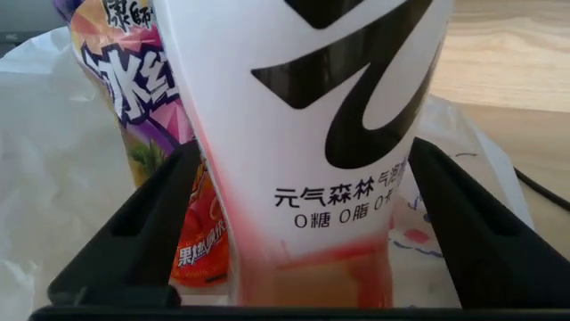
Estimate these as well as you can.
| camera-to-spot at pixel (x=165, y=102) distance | 12 centimeters. |
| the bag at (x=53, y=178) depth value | 17 centimeters. |
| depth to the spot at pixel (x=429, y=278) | 16 centimeters. |
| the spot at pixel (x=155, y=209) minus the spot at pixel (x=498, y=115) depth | -27 centimeters. |
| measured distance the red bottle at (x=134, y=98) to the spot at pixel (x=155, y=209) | 5 centimeters. |
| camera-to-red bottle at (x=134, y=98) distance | 11 centimeters. |
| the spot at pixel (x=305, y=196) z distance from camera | 7 centimeters. |
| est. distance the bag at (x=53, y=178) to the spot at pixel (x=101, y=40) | 11 centimeters. |
